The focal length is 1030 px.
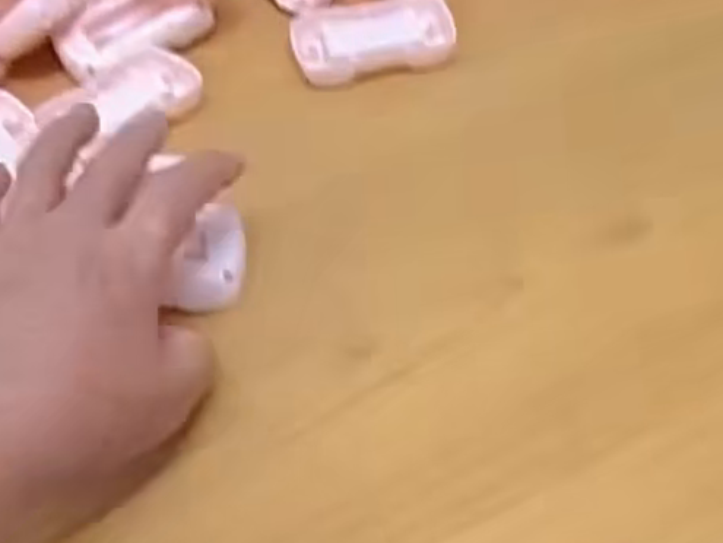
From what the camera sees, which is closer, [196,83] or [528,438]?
[528,438]

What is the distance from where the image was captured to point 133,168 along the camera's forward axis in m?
0.41

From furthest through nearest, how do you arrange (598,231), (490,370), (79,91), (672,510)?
(79,91), (598,231), (490,370), (672,510)

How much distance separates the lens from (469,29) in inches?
22.51

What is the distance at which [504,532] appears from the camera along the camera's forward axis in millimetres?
374

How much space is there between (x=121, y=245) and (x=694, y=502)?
0.747 feet

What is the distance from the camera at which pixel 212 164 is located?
16.34 inches

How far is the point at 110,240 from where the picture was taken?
0.37 m

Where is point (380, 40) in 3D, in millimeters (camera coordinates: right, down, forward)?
(11, -129, 569)

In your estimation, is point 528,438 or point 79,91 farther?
point 79,91

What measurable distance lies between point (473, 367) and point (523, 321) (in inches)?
1.22

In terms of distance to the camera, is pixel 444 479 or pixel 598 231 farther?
pixel 598 231

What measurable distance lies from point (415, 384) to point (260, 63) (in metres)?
0.24

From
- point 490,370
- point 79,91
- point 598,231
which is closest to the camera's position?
point 490,370

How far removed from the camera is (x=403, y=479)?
1.289 ft

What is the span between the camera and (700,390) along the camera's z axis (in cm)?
40.6

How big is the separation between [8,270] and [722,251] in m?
0.30

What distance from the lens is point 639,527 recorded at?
37.1 centimetres

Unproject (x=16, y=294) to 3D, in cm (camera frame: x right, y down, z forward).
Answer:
(-11.9, 0.8, 35.7)

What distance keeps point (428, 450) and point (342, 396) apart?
44 mm

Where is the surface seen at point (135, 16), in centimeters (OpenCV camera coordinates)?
(-13.2, -14.9, 59.7)

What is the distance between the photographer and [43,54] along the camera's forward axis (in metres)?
0.61

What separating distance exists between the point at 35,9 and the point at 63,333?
28.0cm
